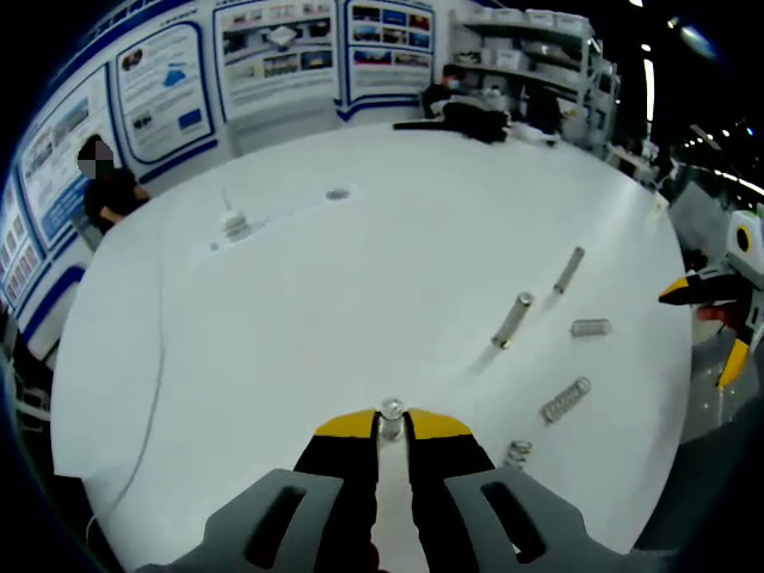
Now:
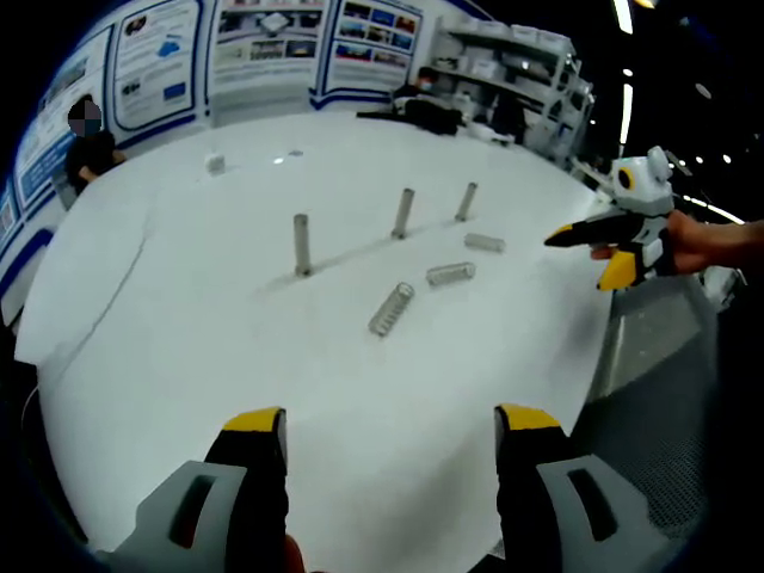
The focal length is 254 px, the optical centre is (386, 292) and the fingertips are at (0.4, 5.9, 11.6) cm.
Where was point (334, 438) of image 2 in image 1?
out of view
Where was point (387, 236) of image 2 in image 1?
[488, 345]
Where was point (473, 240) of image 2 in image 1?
[580, 329]
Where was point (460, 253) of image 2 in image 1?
[569, 352]
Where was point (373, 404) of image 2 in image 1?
out of view
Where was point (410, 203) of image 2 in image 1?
[521, 314]
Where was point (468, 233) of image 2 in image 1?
[574, 320]
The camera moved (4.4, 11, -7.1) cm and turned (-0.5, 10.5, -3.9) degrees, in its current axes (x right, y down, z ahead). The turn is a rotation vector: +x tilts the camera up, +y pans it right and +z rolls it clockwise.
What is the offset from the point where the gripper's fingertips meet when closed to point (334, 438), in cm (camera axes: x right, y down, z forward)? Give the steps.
In image 1: out of view, so can't triangulate
Depth ≈ 13.5 cm
Right of the camera ≈ -3.2 cm
Down from the camera ≈ 9.0 cm
From the fingertips = (right, down, depth) - fingertips = (-3.2, 9.0, 13.5) - (0.4, 5.9, 11.6) = (-3.6, 3.1, 1.9) cm
Would the fingertips close on that exact spot? no
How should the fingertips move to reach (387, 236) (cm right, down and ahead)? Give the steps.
In image 1: (488, 345)
Lens distortion: small
With the camera's turn undone = (488, 345) rotated by (0.5, -10.5, 3.9) degrees = (434, 345)
Shift in y = 345 - 236 = 109 px
Pixels from centre = 345 - 292 = 53 px
Depth = (focal length · move down - pixels from centre · move ahead) / shift = (254 · 11 - 53 · (-7.1)) / 109 = (2794 - (-376.3)) / 109 = 3170.3 / 109 = 29.1 cm
Right of the camera = (x - centre x) · depth / focal length = (387 - 386) · 29.1 / 254 = 0.1 cm
Down from the camera = (y - centre y) · depth / focal length = (236 - 292) · 29.1 / 254 = -6.4 cm
From the fingertips = (right, down, depth) - fingertips = (0.1, -6.4, 29.1) - (0.4, 5.9, 11.6) = (-0.3, -12.3, 17.5) cm
Would the fingertips close on that exact spot? no
